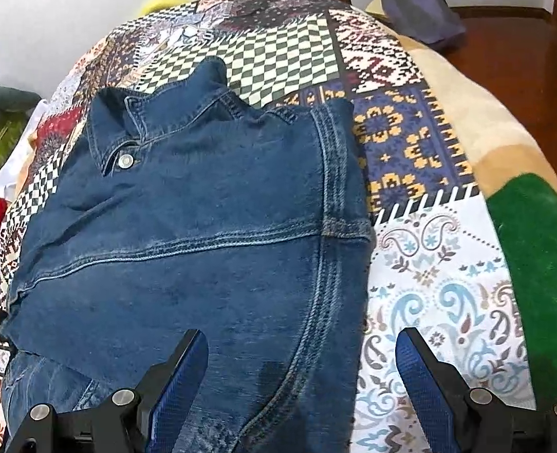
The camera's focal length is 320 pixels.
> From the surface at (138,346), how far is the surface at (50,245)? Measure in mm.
approximately 198 mm
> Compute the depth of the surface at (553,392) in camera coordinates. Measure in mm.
approximately 90 mm
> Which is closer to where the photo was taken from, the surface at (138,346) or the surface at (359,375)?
the surface at (359,375)
